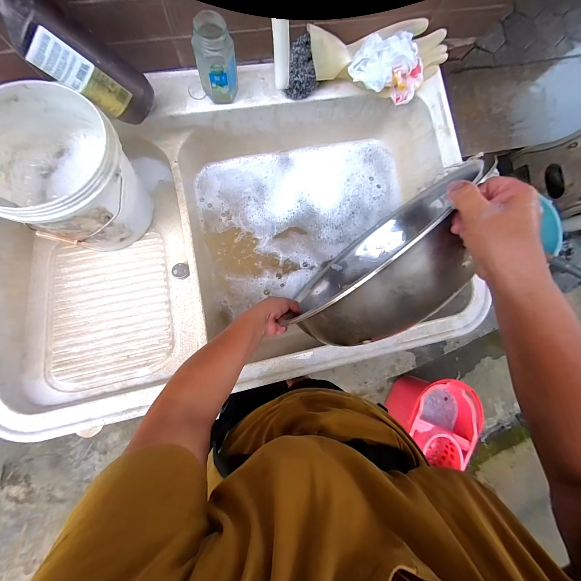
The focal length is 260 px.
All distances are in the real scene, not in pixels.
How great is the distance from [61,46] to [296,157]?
1.487 ft

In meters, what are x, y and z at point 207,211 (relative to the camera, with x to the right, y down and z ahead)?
(-0.202, -0.195, 0.649)

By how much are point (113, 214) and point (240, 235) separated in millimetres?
276

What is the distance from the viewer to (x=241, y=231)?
662 millimetres

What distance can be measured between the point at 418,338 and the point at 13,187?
2.522 ft

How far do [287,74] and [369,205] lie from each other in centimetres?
38.3

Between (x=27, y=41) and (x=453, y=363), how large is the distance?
1.778m

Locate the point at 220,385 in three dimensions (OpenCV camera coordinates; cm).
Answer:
(-9.0, 12.1, 33.9)

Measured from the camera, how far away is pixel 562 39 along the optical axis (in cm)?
126.2

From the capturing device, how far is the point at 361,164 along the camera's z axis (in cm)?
69.0

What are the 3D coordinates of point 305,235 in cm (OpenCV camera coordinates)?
(3.8, -14.1, 67.4)

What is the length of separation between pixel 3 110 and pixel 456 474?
74.5 centimetres

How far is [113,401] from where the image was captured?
0.449 meters

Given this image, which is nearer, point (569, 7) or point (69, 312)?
point (69, 312)

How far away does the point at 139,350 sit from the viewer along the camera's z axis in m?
0.495

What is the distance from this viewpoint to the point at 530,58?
4.085 feet

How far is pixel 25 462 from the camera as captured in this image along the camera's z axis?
45.41 inches

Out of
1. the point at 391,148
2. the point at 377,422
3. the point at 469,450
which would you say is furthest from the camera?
the point at 469,450

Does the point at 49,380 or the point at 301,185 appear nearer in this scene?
the point at 49,380

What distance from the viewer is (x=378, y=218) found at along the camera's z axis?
27.25 inches

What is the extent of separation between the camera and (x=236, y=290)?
0.653m

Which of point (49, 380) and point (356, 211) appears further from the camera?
point (356, 211)

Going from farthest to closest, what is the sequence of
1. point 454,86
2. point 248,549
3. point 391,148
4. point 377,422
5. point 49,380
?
point 454,86 > point 391,148 > point 49,380 > point 377,422 > point 248,549
